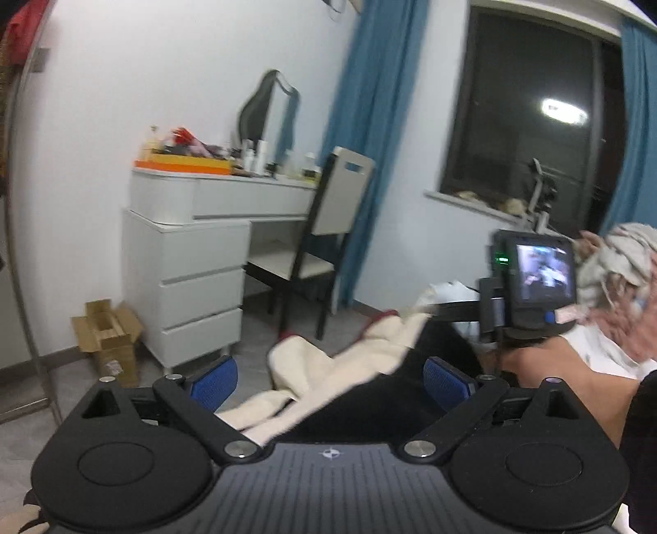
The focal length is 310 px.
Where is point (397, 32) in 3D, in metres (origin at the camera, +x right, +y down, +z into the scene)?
(0.408, -1.583, 1.374)

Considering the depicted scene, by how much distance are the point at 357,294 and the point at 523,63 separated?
6.275ft

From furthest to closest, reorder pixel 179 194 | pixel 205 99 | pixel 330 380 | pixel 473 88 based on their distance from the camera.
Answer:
1. pixel 473 88
2. pixel 205 99
3. pixel 179 194
4. pixel 330 380

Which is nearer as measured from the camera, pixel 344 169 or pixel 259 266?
pixel 344 169

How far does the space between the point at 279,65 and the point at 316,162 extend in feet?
2.269

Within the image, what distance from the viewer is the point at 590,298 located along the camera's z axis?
899mm

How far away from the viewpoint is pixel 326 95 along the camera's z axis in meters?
1.635

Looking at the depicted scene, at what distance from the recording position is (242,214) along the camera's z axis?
104.3 centimetres

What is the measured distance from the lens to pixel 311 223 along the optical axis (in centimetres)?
114.8

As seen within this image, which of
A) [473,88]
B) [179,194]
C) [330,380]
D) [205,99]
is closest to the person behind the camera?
[330,380]

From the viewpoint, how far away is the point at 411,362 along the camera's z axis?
11.85 inches

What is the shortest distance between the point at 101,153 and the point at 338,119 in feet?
4.581

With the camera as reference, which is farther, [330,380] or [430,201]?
[430,201]

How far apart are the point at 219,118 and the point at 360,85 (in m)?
0.933

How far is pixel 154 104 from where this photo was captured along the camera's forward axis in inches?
34.40

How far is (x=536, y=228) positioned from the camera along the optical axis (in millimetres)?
1113

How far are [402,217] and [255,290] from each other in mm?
990

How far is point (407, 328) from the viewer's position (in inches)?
14.51

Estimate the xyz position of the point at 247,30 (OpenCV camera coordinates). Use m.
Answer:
(-0.387, -1.186, 1.001)

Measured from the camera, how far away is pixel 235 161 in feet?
3.980

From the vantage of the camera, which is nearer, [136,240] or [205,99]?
[136,240]

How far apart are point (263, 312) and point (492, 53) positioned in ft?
7.092

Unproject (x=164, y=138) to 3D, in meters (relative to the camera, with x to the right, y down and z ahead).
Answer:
(-0.663, -0.592, 0.981)
